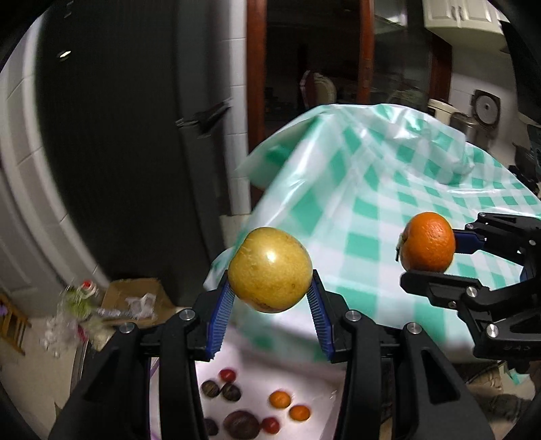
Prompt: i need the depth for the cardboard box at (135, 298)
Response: Approximately 0.702 m

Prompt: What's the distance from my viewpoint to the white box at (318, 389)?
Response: Approximately 0.305 m

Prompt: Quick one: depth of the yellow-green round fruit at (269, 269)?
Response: Approximately 0.093 m

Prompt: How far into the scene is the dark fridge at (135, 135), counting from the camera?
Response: Approximately 0.404 m

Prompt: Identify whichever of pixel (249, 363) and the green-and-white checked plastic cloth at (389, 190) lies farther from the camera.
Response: The green-and-white checked plastic cloth at (389, 190)

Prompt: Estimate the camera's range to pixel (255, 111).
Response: Approximately 1.091 m

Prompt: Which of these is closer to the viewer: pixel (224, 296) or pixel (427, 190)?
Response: Pixel (224, 296)

